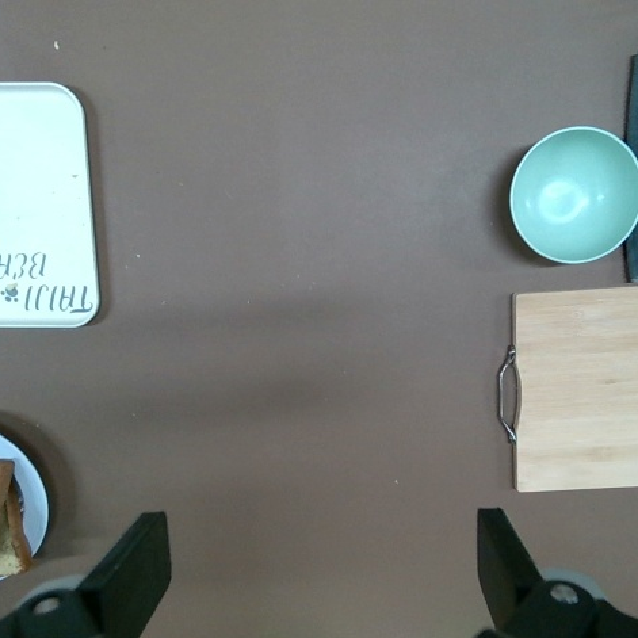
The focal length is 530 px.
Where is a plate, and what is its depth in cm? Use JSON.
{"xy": [8, 226], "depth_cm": 58.8}
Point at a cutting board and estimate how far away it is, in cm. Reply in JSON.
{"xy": [622, 393], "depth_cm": 59.2}
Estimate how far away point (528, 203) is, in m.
0.56
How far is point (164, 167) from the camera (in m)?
0.57
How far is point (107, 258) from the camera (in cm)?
59.2
